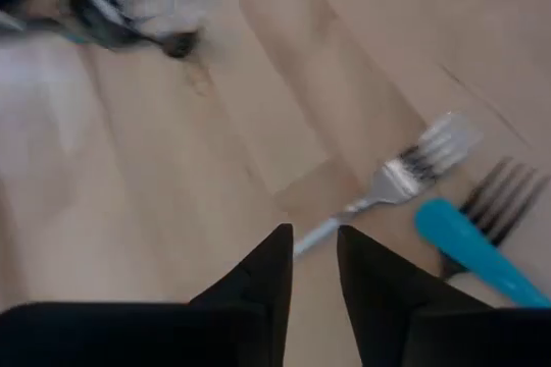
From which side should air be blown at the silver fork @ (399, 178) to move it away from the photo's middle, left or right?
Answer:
Left
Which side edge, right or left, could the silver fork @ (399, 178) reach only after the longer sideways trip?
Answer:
Left
